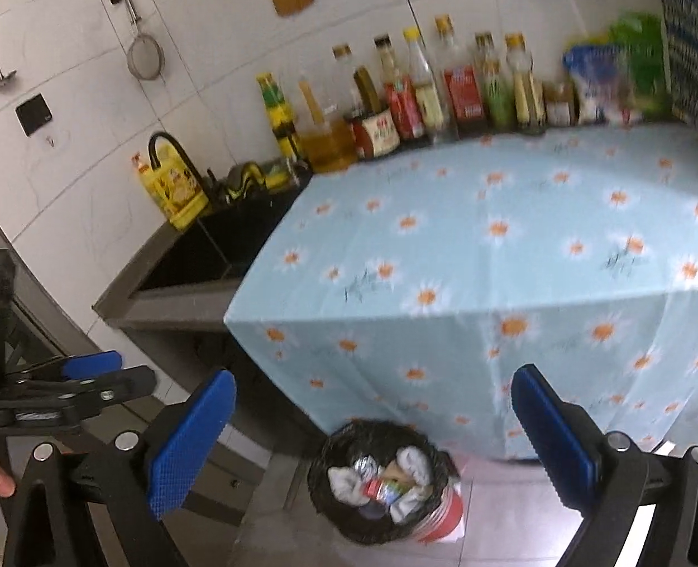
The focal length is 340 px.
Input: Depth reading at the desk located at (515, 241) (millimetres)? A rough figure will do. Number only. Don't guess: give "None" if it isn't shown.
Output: 365
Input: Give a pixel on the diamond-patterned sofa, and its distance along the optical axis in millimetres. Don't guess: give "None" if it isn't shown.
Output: None
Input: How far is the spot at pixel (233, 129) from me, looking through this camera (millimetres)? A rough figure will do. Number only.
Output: 838
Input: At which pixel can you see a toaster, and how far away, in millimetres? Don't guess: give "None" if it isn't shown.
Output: None
